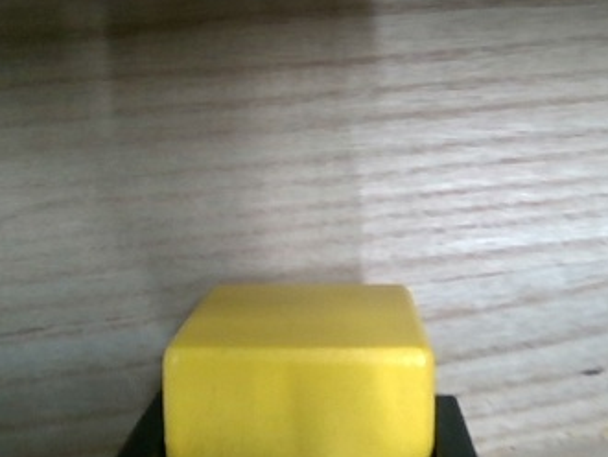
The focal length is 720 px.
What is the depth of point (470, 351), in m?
0.21
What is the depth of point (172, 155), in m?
0.20
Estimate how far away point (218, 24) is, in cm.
19.4
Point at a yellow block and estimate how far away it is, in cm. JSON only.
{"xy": [299, 384], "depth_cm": 13.2}
